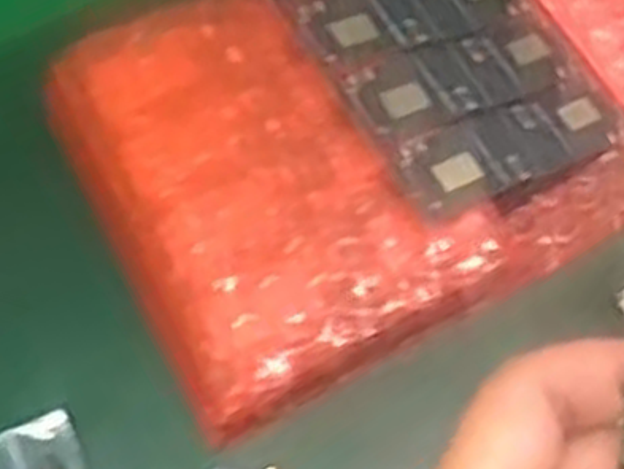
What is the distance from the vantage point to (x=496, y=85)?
33.6 centimetres

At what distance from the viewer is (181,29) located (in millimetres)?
343

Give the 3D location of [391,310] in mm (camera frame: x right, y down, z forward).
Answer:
(21, 19, 306)

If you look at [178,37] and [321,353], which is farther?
[178,37]

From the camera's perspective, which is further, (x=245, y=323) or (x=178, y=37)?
(x=178, y=37)

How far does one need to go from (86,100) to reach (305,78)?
59 millimetres

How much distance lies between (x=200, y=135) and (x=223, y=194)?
1.9cm

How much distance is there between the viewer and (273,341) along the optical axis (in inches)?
11.97

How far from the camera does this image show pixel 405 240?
31.1 centimetres

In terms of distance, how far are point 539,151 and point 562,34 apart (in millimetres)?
48

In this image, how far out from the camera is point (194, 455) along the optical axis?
328 mm

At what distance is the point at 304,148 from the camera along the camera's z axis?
0.324 m

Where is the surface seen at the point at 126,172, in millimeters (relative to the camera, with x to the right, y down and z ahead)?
(-48, -17, 325)

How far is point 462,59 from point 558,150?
0.038m

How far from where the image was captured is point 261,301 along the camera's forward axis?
308 mm

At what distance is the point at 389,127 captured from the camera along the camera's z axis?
1.032 ft

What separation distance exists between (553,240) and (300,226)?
75 millimetres

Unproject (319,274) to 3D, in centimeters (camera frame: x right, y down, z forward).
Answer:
(0.2, 1.0, 31.0)

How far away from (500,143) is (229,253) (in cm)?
7.9

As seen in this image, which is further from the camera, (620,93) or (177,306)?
(620,93)

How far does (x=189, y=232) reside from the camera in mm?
317
